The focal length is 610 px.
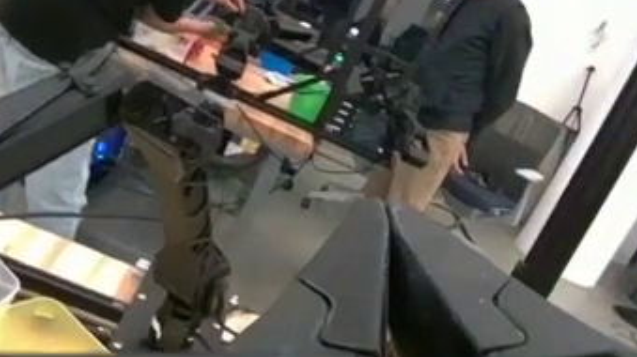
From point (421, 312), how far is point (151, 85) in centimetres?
41.1

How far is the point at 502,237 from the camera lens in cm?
431.3

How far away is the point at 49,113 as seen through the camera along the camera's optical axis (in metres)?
0.39

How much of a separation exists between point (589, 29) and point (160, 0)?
3.57 m

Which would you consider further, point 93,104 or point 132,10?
point 132,10

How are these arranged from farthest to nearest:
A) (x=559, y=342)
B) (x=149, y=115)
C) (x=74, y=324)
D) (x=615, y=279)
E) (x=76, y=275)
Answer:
(x=615, y=279) → (x=76, y=275) → (x=74, y=324) → (x=149, y=115) → (x=559, y=342)

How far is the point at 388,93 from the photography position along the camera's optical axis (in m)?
2.19

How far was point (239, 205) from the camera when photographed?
2620 millimetres

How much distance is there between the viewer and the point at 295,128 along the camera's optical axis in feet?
6.63

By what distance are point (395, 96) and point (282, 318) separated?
2.12 metres

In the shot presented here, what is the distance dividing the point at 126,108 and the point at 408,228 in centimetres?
38.6

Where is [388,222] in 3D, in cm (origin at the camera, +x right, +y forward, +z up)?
(1.1, 9.5, -0.7)

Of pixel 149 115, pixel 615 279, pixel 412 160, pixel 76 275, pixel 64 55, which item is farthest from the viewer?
pixel 615 279

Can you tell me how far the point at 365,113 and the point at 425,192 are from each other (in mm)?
364

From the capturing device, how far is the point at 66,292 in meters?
0.78

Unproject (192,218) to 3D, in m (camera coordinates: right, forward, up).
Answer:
(-0.123, 0.604, -0.038)

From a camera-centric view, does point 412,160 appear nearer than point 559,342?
No

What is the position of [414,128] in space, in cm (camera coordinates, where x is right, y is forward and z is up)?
(29.3, 185.8, 15.5)

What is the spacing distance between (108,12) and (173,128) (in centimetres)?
108.4

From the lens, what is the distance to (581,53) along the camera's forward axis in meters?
4.20

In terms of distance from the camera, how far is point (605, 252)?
14.058 ft

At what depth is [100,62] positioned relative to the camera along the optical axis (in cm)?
43.5

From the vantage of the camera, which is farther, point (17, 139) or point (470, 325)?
point (17, 139)
